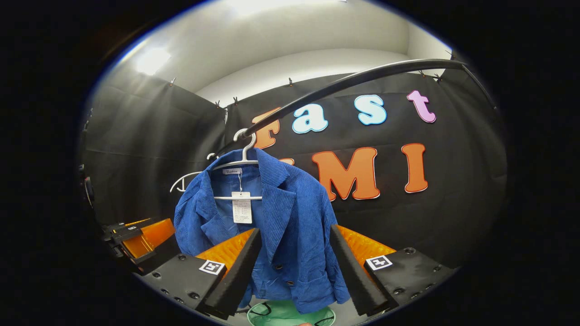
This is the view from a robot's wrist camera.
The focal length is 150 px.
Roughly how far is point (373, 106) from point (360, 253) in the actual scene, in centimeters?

about 100.8 cm

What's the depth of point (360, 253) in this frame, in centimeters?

about 8.5 cm

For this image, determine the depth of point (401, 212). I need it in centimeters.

about 63.4 cm

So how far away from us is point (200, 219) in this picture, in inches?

about 12.7 in

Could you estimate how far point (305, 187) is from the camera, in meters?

about 0.351 m

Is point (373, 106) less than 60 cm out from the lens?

no

